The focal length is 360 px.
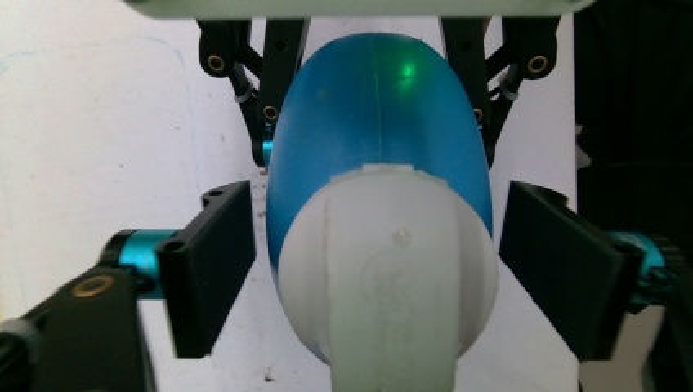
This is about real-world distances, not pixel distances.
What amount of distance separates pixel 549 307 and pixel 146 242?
0.388 ft

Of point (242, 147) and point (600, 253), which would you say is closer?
point (600, 253)

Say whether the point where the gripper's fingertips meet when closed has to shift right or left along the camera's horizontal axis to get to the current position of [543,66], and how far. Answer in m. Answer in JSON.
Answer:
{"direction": "right", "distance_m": 0.038}

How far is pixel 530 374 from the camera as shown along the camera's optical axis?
0.29 m

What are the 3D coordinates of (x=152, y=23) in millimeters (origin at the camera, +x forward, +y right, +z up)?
(288, -158, 141)

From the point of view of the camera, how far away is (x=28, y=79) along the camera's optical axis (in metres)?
0.30

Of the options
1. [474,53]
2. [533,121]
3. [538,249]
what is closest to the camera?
[474,53]

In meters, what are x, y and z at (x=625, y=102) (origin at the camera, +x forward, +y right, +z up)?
(0.367, 0.291, 0.098)

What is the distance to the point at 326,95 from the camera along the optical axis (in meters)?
0.07

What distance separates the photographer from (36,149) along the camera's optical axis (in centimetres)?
30.6

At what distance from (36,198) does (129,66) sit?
0.14m

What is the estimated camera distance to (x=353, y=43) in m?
0.09

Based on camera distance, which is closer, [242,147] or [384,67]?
[384,67]

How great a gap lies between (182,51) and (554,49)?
0.29 m

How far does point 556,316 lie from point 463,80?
73 millimetres

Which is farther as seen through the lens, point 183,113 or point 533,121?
point 183,113

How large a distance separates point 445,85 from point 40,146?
371 mm

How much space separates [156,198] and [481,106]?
28.8 centimetres

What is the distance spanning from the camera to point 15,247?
1.038 feet

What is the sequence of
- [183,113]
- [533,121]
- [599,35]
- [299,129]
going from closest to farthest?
[299,129] < [533,121] < [183,113] < [599,35]

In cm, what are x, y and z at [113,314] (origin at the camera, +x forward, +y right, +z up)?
(7.2, -4.7, -2.4)

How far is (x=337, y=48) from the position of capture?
0.291ft

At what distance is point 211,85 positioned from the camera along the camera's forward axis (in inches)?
11.33

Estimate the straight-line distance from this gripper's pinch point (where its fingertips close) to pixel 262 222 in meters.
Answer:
0.20

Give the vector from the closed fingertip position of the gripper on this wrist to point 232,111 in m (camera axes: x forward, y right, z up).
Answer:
(0.175, -0.102, 0.076)

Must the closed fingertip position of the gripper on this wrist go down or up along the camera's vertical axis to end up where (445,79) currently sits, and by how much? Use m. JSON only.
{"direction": "up", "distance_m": 0.030}

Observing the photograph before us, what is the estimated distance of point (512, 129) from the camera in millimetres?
271
